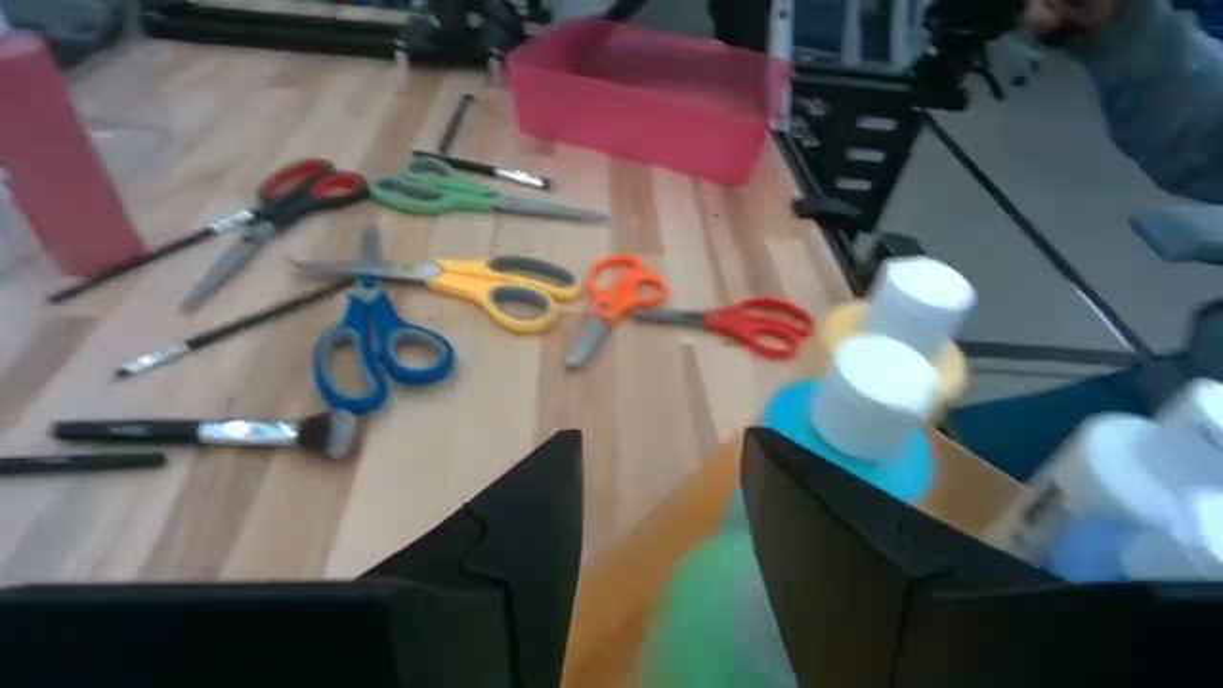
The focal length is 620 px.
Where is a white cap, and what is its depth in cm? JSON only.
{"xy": [872, 404], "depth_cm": 15.5}
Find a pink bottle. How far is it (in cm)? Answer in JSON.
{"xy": [62, 188], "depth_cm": 36.8}
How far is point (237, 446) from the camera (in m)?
0.328
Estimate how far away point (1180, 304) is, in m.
2.120
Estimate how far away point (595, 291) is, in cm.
43.9
